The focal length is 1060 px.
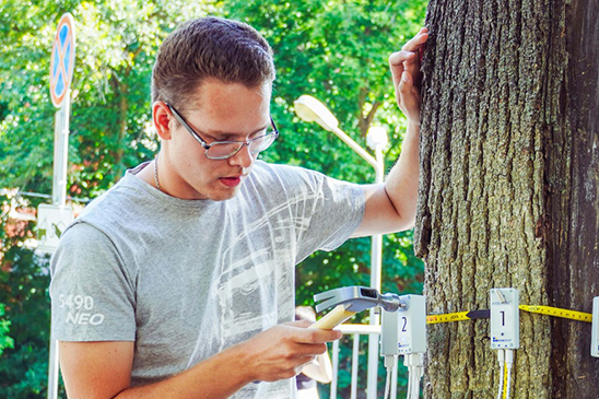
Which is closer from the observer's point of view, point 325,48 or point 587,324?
point 587,324

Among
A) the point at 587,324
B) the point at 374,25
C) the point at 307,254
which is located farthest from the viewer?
the point at 374,25

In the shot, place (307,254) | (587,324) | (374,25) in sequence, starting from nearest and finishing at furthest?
(587,324)
(307,254)
(374,25)

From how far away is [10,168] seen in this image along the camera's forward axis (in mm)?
20204

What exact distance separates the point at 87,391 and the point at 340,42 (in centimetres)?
1864

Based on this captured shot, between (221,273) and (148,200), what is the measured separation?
22 cm

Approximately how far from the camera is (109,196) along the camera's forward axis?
226 cm

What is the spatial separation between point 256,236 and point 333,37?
18.4 m

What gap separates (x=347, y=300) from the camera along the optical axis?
6.27 ft

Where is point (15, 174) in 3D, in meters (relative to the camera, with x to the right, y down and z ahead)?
(-5.40, -0.48, 20.15)

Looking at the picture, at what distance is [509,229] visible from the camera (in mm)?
2164

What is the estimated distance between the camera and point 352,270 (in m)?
22.8

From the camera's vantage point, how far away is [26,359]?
21.5 metres

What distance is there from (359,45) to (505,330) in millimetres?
18428

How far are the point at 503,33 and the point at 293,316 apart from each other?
2.64 feet

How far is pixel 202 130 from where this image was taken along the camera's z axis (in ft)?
7.26

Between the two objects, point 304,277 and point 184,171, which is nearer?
point 184,171

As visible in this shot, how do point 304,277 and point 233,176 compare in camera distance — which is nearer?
point 233,176

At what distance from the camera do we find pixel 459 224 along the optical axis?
2247 mm

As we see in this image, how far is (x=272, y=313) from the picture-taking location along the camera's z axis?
236 centimetres

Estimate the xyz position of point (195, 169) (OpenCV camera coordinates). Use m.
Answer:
(-0.22, -0.06, 2.23)

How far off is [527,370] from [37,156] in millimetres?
18153

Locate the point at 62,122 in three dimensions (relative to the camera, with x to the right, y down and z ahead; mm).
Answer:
(-1836, -593, 8245)
